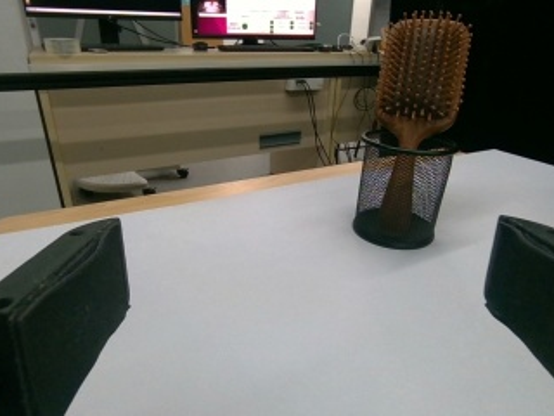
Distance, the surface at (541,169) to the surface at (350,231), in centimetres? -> Approximately 40.7 cm.
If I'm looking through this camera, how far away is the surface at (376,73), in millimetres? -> About 1467 mm.
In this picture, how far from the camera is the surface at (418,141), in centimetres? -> I'd say 38.5 cm.
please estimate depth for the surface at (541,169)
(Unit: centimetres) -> It's roughly 60.3 cm from the lens.
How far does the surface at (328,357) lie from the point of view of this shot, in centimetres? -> The surface at (328,357) sits about 23.8 cm away.
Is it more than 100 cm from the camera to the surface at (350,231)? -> no
